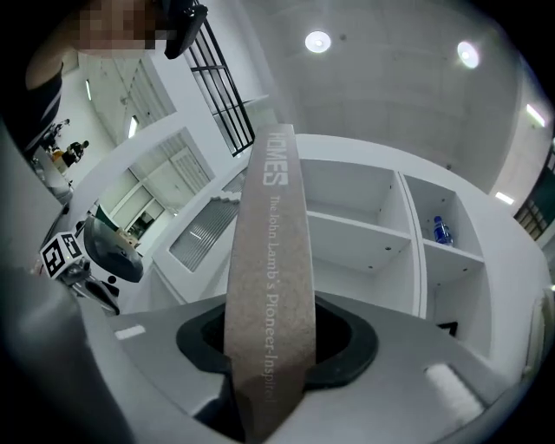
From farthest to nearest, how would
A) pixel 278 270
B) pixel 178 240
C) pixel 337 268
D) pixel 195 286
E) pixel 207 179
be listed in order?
pixel 207 179 > pixel 337 268 > pixel 178 240 > pixel 195 286 > pixel 278 270

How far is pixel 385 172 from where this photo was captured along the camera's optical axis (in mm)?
428

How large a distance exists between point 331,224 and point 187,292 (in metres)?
0.397

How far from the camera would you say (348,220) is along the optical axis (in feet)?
1.023

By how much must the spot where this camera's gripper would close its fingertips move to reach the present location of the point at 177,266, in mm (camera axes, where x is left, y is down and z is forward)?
(268, 70, 194)

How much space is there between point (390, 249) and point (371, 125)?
4112 mm

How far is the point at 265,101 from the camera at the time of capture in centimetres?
278.3

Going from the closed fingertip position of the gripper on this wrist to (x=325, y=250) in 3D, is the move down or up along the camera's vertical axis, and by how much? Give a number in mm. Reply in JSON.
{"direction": "down", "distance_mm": 46}

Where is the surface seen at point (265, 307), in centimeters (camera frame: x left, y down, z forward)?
(0.6, 4.5, 6.3)

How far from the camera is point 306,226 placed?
0.094m

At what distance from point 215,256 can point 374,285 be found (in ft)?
1.733

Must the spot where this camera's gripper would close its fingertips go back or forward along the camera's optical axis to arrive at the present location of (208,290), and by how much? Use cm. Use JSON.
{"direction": "forward", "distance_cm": 14.0}

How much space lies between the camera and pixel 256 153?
0.119m

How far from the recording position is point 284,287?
0.228 feet

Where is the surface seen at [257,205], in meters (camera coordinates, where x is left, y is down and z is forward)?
(0.014, -0.012, 0.097)

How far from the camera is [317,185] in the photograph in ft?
2.081

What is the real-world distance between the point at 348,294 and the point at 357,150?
4.559ft

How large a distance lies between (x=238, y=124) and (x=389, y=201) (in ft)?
9.221

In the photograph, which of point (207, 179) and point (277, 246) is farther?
point (207, 179)

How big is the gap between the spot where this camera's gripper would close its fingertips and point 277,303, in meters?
0.044

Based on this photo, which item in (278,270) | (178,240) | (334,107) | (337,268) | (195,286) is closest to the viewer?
(278,270)

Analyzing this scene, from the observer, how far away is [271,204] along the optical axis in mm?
97

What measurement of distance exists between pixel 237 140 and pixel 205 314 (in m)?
2.848

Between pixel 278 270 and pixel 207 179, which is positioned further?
pixel 207 179

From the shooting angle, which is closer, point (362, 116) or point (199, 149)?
point (199, 149)

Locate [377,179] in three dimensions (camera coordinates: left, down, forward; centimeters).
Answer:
(-42.7, -18.4, 46.3)

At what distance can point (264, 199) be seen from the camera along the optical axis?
9.9cm
